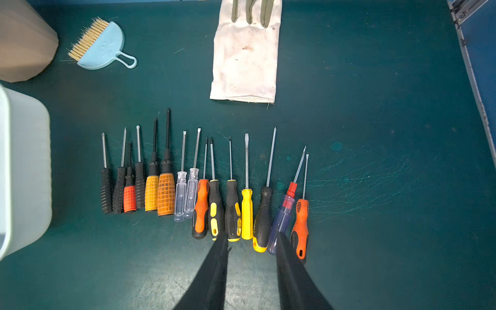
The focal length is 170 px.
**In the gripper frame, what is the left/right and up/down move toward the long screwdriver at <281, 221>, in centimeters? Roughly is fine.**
In the gripper's frame, pointing the fingers straight at the long screwdriver at <281, 221> calls for a shift of 5 centimeters right and 12 centimeters down.

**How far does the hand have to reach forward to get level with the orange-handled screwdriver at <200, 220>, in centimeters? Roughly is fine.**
I'd say 13 centimeters.

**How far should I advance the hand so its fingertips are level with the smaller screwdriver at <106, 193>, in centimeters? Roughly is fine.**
It's 17 centimeters.

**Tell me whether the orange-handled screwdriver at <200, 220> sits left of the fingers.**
Yes

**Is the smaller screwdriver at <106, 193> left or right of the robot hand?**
Left for the smaller screwdriver at <106, 193>.

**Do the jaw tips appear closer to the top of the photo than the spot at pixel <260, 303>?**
Yes.

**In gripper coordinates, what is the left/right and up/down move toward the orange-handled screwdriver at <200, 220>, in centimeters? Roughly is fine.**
Move 8 centimeters left and 12 centimeters down.

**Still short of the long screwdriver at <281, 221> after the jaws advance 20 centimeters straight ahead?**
No

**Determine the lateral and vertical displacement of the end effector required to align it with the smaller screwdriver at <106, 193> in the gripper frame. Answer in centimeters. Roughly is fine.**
It's 25 centimeters left and 11 centimeters down in the gripper's frame.

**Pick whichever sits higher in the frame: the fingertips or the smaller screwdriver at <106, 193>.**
In the frame, the smaller screwdriver at <106, 193> appears higher than the fingertips.

